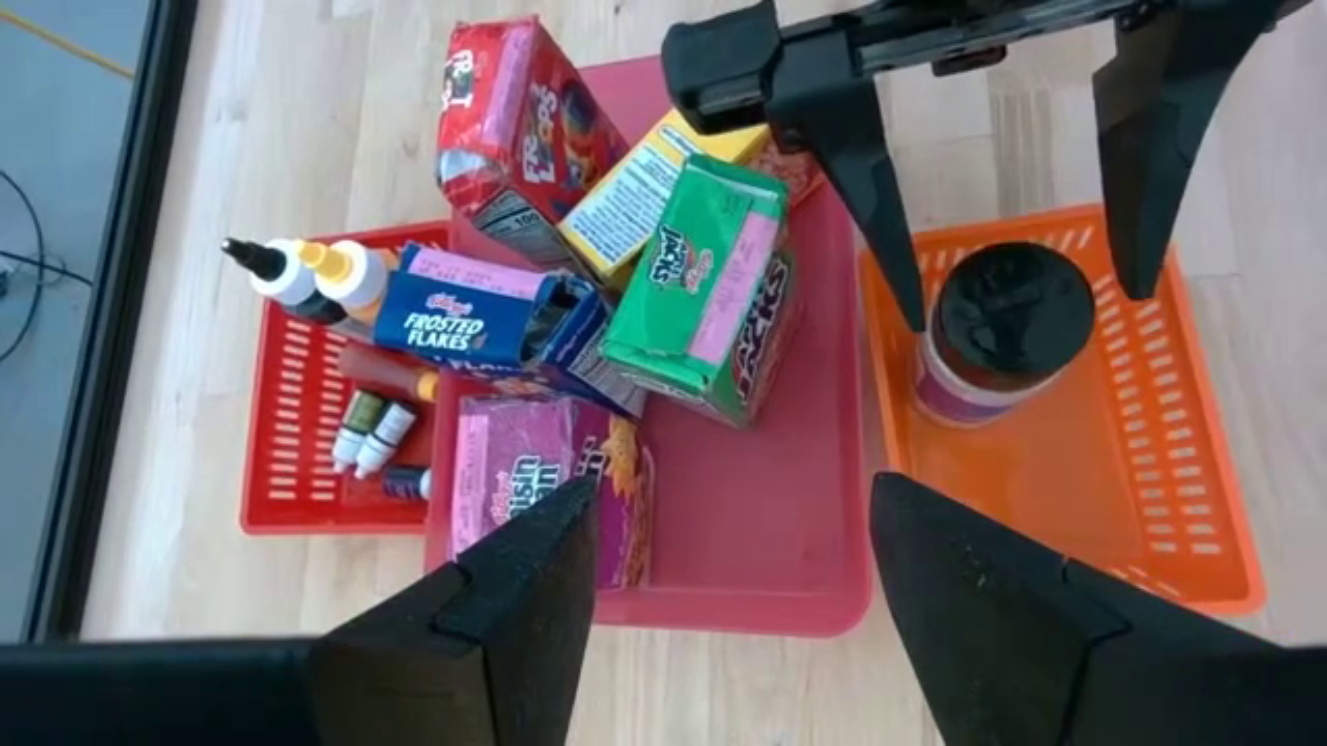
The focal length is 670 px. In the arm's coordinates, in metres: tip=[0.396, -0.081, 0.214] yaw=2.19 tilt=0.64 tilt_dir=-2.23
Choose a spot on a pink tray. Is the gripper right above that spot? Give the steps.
Pink tray: pixel (799, 543)
Spot straight below the gripper: (792, 535)
Gap right in the picture ≈ 0.003 m
Gap up in the picture ≈ -0.005 m
Picture right, in the arm's axes = (cos(yaw), sin(yaw)) = (cos(2.19), sin(2.19)) = (-0.580, 0.814)
Picture up, in the arm's axes = (-sin(yaw), cos(yaw)) = (-0.814, -0.580)
Move = gap right × picture right + gap up × picture up = 0.003 × (-0.580, 0.814) + (-0.005) × (-0.814, -0.580) = (0.002, 0.005) m
Target = tip + move = (0.396, -0.081) + (0.002, 0.005) = (0.398, -0.076) m
Distance to move = √(0.002² + 0.005²) = 0.005 m
Lined up (within 0.02 m)? 0.005 < 0.02, so yes
